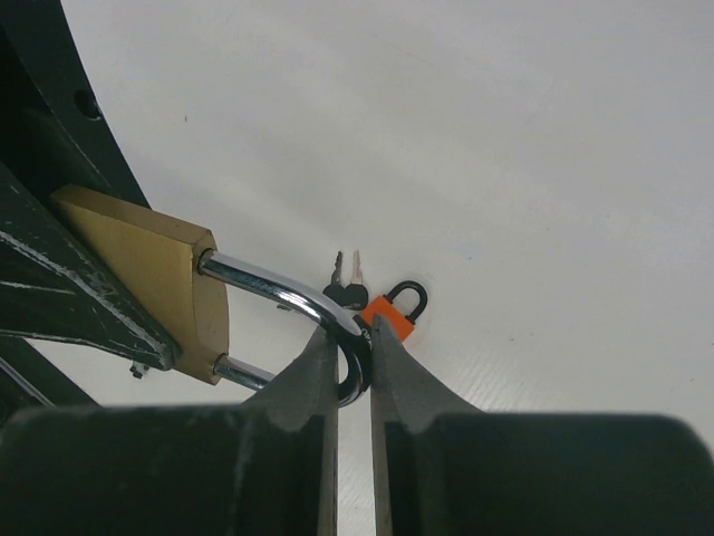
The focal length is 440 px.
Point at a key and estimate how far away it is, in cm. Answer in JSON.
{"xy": [355, 293], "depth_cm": 38.4}
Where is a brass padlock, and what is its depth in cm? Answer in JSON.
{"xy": [164, 257], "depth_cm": 12.4}
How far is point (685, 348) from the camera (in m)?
0.347
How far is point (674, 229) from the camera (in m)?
0.364
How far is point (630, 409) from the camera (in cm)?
34.4
